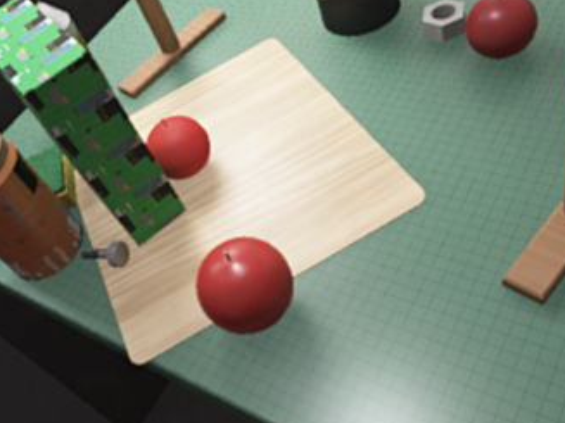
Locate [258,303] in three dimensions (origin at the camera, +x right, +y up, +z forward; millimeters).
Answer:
(-18, -65, 443)

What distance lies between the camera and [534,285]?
17.35 inches

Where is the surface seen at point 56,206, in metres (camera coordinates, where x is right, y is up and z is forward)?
(-0.208, 0.005, 0.564)

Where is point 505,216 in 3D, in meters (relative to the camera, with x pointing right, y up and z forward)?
(0.171, -0.004, 0.495)

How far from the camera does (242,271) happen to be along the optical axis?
17.47 inches

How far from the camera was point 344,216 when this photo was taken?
0.536 metres

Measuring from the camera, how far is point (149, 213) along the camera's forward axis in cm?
56.4

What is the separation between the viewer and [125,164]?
521 millimetres

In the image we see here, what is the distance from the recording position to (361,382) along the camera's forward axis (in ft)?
1.451

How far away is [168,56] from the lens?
2.447ft

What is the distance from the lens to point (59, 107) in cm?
45.8

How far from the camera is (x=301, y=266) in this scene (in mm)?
516
